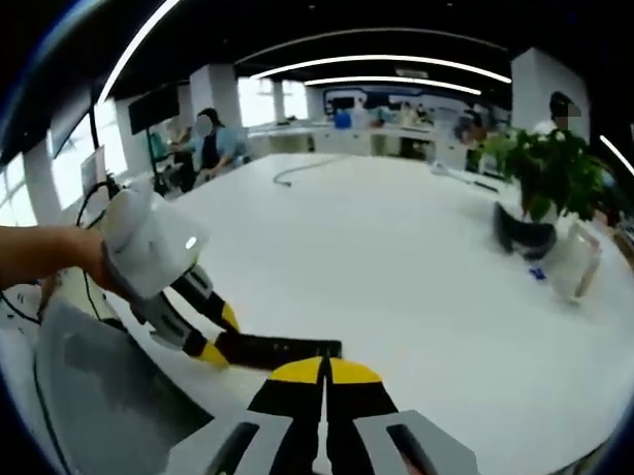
1. distance the table at (x=404, y=255) and the remote control at (x=280, y=349)
A) 0.259 m
B) 0.139 m
C) 0.040 m
D) 0.075 m
A
2. distance the spot at pixel (x=172, y=169) and the spot at pixel (x=264, y=102)
A) 5.137 m
B) 3.058 m
B
3. distance the spot at pixel (x=430, y=308) and the spot at pixel (x=412, y=298)
A) 0.067 m
B) 0.044 m
C) 0.029 m
C
4. distance the spot at pixel (x=451, y=188) and the spot at pixel (x=445, y=161)
A) 3.184 m
B) 1.840 m
B
